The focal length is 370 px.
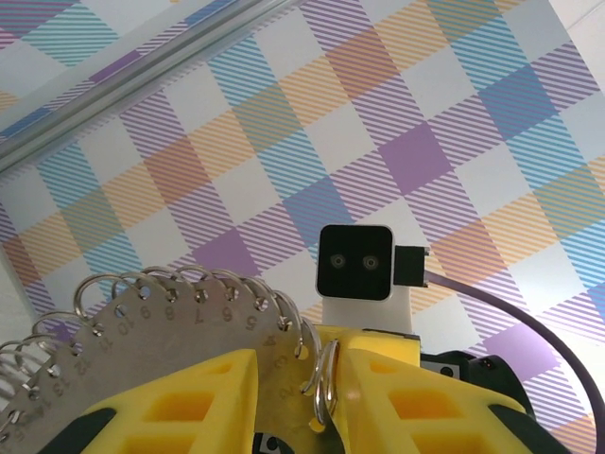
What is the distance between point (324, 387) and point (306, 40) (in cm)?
60.5

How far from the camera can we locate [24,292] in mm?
631

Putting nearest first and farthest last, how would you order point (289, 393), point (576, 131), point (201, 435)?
1. point (201, 435)
2. point (289, 393)
3. point (576, 131)

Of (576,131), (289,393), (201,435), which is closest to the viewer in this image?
(201,435)

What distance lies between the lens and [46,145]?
0.629m

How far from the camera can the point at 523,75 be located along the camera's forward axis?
56.7 cm

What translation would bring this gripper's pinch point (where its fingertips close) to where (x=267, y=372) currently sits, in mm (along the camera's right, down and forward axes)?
(-10, 10, 24)

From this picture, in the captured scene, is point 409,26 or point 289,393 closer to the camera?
point 289,393

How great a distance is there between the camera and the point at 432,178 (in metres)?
0.587

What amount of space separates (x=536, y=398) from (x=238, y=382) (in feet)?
2.250

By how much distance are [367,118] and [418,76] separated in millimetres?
103

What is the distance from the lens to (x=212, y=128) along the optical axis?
618 mm

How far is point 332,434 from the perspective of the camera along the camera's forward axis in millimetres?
111

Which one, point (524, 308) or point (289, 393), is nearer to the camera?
point (289, 393)

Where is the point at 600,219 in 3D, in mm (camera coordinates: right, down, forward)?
(465, -13, 562)

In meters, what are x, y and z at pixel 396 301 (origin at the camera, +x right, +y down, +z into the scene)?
(0.054, 0.039, 0.201)

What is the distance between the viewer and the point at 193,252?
62.7cm

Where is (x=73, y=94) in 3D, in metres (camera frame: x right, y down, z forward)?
(-0.358, -0.214, 0.587)

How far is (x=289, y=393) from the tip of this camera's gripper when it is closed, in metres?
0.027

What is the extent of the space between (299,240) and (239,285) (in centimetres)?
49.0

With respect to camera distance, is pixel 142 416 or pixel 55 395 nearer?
pixel 142 416

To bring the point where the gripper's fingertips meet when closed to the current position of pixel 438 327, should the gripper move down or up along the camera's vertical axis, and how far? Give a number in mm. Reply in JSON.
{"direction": "down", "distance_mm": 125}

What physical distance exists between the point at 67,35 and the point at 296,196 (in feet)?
1.249

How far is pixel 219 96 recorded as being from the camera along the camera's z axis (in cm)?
61.5

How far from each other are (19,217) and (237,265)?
0.401 metres

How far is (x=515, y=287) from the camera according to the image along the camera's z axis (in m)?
0.580

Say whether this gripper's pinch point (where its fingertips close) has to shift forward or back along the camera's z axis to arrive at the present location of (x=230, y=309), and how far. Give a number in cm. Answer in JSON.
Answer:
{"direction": "forward", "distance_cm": 2.9}
